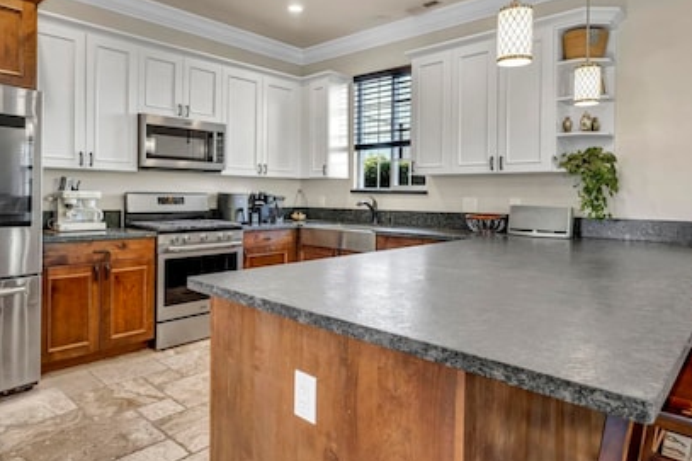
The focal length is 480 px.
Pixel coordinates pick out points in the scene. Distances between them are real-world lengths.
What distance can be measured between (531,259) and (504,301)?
3.19 feet

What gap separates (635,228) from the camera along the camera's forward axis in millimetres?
3178

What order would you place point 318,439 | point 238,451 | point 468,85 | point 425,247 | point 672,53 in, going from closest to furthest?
point 318,439 < point 238,451 < point 425,247 < point 672,53 < point 468,85

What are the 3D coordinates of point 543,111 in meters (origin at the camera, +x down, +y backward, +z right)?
(-0.83, -3.31, 1.37)

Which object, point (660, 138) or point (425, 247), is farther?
point (660, 138)

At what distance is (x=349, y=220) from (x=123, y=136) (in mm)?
2249

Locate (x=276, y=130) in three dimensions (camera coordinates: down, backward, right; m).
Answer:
(-1.02, -4.76, -0.71)

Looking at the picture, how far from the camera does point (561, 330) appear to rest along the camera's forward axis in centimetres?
103

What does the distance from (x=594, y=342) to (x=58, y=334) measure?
10.5 feet

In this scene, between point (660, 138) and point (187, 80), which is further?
point (187, 80)

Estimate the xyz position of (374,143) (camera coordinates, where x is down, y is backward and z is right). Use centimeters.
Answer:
(-87, -470, 28)

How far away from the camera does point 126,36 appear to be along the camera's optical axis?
3.53 meters

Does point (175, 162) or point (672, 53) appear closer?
point (672, 53)

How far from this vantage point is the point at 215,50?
4.44m

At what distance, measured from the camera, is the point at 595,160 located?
123 inches

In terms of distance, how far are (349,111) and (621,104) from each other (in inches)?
97.8

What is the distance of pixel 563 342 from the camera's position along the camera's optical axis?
0.95 meters

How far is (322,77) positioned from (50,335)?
10.7ft

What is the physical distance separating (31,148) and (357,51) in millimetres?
3116

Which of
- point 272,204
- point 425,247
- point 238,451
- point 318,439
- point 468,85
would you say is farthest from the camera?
point 272,204

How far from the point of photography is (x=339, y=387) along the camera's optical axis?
3.93 feet

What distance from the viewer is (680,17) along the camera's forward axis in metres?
2.98

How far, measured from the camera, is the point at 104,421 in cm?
253
